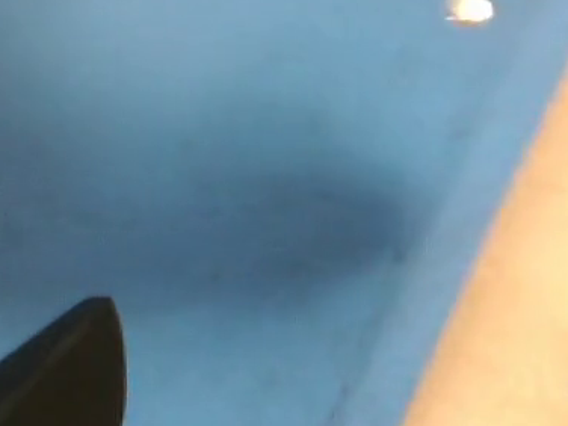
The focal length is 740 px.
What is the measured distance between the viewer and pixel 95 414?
0.112 m

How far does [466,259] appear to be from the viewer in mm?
205

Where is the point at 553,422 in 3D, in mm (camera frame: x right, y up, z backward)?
(68, -52, -187)

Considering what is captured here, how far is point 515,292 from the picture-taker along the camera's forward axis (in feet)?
0.644

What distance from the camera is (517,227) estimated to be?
197mm

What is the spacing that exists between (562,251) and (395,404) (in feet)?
0.214

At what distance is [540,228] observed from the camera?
7.60 inches

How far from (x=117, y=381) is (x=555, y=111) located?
133mm

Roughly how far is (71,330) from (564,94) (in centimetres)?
14.3

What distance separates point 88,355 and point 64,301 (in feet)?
0.438

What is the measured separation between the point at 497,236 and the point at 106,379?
0.401 ft

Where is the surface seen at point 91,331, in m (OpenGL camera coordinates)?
(-0.026, -0.016, -0.107)

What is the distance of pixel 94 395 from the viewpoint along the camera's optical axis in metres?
0.110

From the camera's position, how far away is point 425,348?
211 millimetres

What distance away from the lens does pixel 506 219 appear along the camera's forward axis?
200 millimetres

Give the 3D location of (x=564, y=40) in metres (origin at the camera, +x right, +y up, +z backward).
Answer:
(0.076, 0.047, -0.193)

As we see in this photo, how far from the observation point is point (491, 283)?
201 mm
